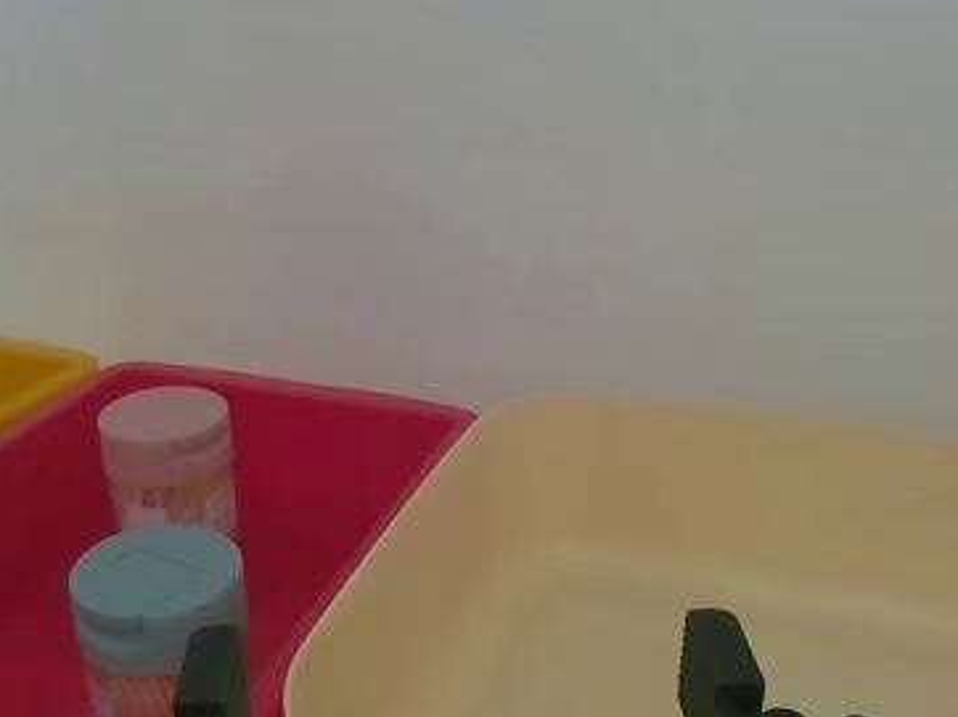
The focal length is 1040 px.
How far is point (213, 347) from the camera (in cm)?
58.1
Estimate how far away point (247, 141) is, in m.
0.525
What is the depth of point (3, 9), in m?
0.538
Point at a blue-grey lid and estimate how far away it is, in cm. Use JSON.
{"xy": [157, 583], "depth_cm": 29.4}
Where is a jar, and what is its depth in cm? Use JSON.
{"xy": [168, 451], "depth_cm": 38.1}
